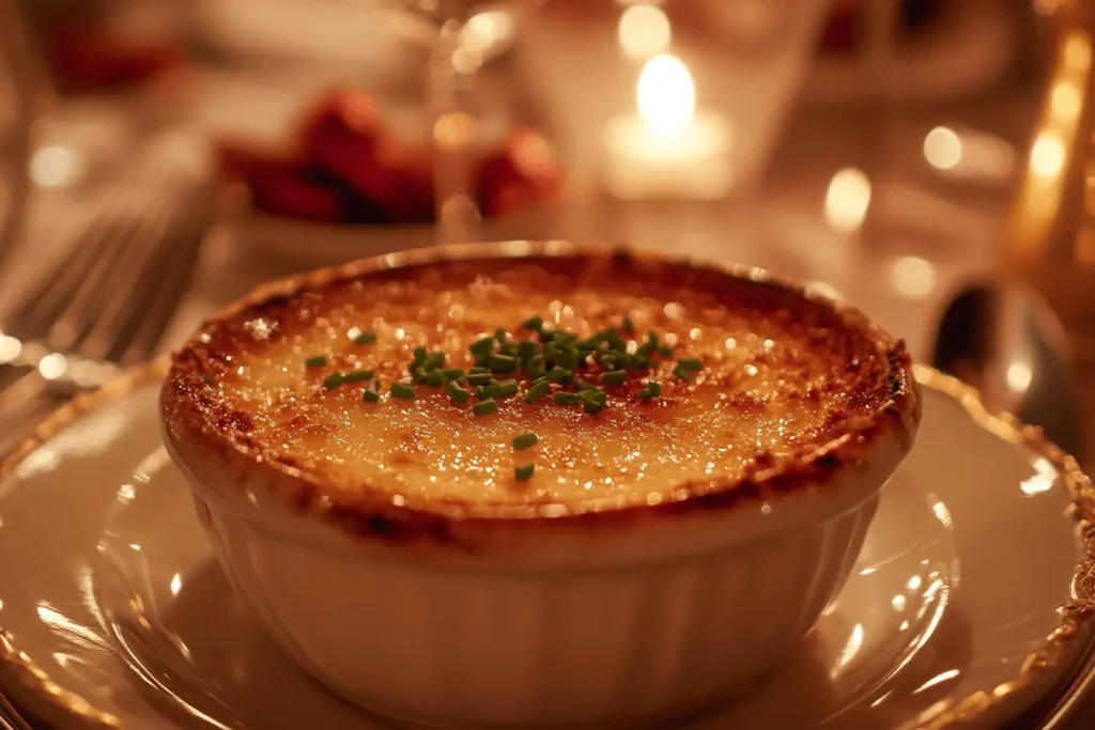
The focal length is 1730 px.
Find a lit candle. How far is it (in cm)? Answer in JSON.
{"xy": [667, 141], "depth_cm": 54.7}
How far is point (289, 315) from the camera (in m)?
0.328
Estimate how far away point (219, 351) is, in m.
0.313
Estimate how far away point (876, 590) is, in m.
0.302
